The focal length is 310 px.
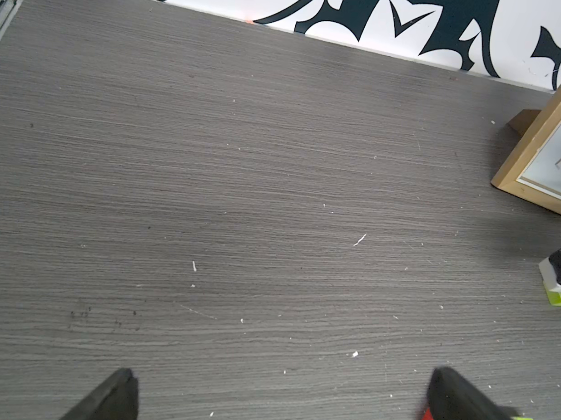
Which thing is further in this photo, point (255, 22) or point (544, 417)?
point (255, 22)

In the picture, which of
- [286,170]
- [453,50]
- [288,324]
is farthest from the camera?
[453,50]

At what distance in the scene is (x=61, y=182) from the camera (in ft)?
1.004

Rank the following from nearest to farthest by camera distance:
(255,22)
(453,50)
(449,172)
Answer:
1. (449,172)
2. (255,22)
3. (453,50)

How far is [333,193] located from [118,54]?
329mm

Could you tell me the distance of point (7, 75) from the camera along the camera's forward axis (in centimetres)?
34.8

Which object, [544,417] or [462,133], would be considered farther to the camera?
[462,133]

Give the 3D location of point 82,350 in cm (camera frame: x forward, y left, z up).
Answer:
(24.6, 16.2, -10.8)

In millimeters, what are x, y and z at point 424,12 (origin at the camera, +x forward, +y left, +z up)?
(527, -247, 316)

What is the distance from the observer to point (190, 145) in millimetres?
362

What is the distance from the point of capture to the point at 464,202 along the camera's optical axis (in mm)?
421

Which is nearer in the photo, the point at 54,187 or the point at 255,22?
the point at 54,187

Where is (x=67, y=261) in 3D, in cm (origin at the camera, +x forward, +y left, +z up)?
(27.4, 19.4, -4.4)

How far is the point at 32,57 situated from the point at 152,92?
0.142m

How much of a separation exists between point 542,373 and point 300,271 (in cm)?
28.8

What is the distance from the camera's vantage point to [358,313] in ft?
1.032

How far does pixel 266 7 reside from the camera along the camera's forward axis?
19.87 inches

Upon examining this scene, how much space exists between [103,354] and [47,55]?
34.6 cm

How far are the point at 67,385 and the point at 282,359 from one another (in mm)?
174

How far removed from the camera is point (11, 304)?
0.817 feet

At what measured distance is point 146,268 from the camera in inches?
11.29

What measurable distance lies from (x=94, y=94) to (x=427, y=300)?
1.474ft

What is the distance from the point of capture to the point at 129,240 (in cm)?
29.5
